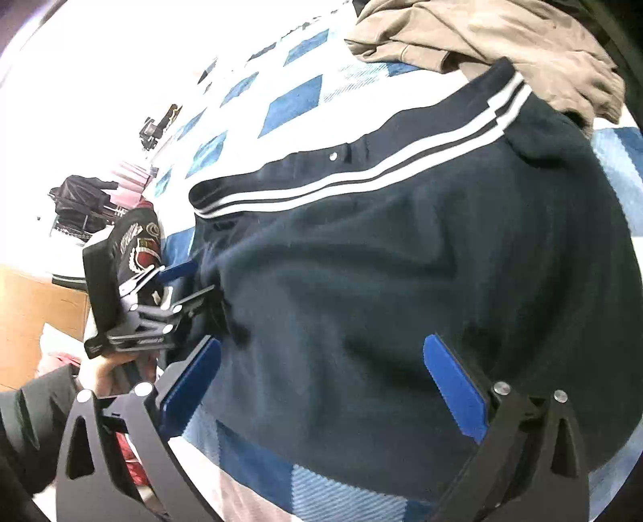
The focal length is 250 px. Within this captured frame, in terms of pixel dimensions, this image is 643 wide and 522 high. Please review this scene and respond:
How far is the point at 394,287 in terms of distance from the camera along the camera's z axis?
178mm

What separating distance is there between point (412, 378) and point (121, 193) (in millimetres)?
3939

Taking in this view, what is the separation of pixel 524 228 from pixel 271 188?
275 mm

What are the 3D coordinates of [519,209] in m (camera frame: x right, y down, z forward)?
(0.137, -0.040, 0.126)

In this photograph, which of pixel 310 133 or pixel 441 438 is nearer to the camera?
pixel 441 438

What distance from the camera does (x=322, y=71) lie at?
387mm

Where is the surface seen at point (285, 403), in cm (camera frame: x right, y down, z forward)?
(-3.3, 12.5, 19.9)

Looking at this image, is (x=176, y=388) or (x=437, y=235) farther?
(x=437, y=235)

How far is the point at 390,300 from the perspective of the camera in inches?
7.01

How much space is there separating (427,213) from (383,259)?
5.0cm

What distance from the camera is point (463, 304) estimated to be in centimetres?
14.6

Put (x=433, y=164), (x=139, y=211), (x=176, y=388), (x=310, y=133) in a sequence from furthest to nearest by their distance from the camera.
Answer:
(x=139, y=211)
(x=310, y=133)
(x=433, y=164)
(x=176, y=388)

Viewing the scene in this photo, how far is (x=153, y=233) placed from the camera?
1.817 feet

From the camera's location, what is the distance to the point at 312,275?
0.725 ft

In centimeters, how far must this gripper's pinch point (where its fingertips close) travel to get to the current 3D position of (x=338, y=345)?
6.7

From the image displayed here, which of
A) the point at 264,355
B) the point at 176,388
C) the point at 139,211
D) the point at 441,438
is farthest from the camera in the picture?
the point at 139,211

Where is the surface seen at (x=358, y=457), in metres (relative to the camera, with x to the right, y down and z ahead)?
(0.028, 0.147, 0.148)

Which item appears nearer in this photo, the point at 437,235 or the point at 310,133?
the point at 437,235

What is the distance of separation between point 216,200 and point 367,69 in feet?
1.10

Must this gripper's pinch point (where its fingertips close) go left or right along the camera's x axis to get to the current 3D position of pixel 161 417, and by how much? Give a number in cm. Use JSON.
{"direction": "left", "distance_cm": 5.5}

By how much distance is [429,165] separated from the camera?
0.18 m

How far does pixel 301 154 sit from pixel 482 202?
22.2 cm

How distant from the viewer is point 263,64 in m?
0.61

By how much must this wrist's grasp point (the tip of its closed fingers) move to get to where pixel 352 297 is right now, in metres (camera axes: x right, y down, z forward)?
(0.024, -0.012, 0.067)

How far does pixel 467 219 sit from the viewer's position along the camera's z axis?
148mm

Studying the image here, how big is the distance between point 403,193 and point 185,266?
304 millimetres

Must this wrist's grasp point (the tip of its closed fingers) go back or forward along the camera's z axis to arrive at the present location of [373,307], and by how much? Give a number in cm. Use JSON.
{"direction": "forward", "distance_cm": 5.5}
